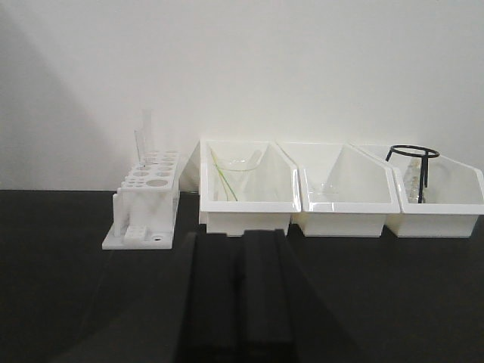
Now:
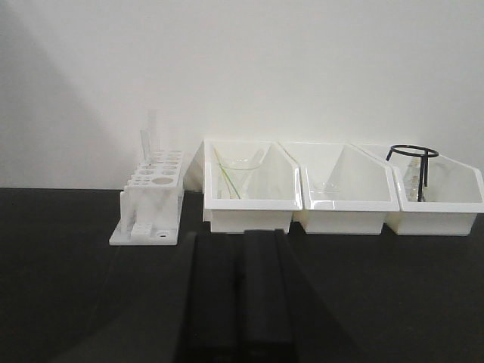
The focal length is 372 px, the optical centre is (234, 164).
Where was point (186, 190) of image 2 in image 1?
[182, 192]
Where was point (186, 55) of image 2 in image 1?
[181, 53]
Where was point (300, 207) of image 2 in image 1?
[299, 209]
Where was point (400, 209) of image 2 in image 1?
[400, 211]
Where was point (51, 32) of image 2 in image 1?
[42, 29]
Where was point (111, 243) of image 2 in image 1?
[104, 247]
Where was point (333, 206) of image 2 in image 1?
[333, 208]
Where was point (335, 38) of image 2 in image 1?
[333, 36]
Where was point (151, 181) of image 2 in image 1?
[145, 183]
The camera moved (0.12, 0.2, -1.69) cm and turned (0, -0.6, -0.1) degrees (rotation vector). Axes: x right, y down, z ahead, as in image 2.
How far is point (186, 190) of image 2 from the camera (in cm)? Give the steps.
In image 1: (182, 192)
Lens distortion: small
Corrected for the turn = (182, 192) rotated by (0, 0.6, 0.1) degrees = (186, 192)
Disparity in y = 192 − 190 = 2 px, too small to triangulate
Depth by eye ≈ 80.0 cm
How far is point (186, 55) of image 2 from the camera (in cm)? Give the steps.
In image 1: (181, 53)
Lens distortion: small
Corrected for the turn = (181, 53) rotated by (0, 0.6, 0.1) degrees = (185, 53)
Disparity in y = 53 − 55 = -2 px, too small to triangulate
Depth by eye ≈ 72.0 cm
